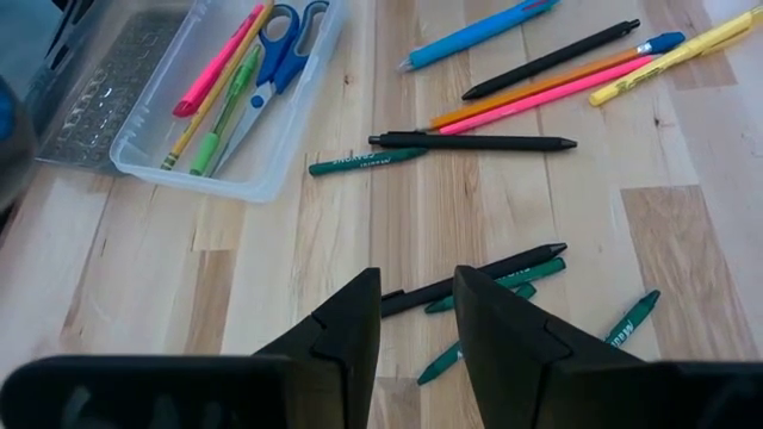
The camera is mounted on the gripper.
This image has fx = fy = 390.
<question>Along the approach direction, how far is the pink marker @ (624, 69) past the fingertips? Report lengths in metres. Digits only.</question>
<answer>0.200</answer>
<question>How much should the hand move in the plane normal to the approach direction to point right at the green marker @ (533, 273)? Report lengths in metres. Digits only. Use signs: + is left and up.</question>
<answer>[-0.079, -0.054]</answer>
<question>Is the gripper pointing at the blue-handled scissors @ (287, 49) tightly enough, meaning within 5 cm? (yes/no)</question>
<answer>no</answer>
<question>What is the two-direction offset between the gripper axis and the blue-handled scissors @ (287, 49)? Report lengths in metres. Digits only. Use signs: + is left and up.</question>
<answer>[0.095, 0.080]</answer>
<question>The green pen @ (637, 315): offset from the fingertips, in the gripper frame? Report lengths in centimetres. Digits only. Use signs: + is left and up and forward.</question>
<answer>[-13.0, -6.7, 8.5]</answer>
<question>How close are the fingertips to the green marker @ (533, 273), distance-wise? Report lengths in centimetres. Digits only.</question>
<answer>14.5</answer>
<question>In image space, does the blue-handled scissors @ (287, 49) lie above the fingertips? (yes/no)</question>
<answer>yes</answer>
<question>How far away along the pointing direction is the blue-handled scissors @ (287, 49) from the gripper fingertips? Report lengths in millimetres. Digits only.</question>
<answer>268</answer>
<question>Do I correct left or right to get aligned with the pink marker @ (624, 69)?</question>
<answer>right</answer>
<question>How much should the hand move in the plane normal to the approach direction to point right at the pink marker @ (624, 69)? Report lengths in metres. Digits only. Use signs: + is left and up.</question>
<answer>[-0.162, 0.062]</answer>
